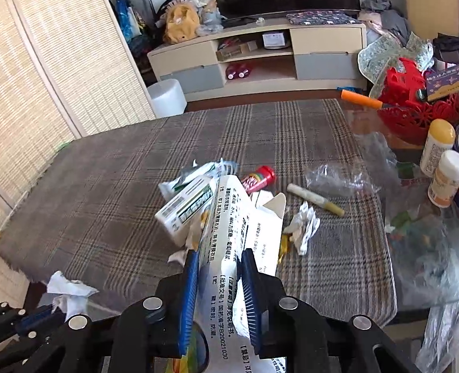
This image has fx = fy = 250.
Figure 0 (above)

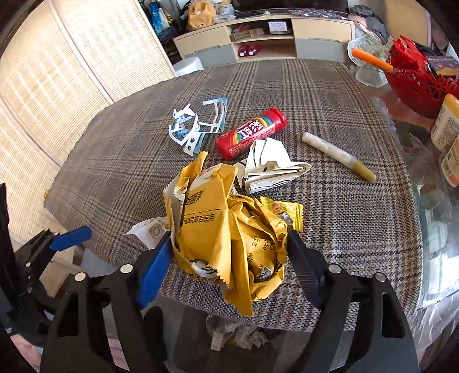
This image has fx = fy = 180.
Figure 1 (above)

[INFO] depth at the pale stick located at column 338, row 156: 6.7 in
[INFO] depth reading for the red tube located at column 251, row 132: 7.8 in
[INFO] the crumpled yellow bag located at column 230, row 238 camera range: 3.5 in
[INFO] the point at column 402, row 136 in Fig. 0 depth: 15.6 in
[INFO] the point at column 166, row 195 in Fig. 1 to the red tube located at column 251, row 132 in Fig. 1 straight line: 4.6 in
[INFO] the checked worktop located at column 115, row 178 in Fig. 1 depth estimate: 10.9 in
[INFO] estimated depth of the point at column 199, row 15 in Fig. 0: 56.9 in
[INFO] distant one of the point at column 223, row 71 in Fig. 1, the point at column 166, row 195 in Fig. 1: the point at column 223, row 71 in Fig. 1
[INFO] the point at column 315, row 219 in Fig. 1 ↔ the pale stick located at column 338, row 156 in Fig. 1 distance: 3.1 in
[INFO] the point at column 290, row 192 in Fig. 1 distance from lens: 6.8 in
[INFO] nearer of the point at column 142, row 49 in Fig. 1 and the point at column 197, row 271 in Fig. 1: the point at column 197, row 271 in Fig. 1
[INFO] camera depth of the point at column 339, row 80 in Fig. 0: 55.3 in
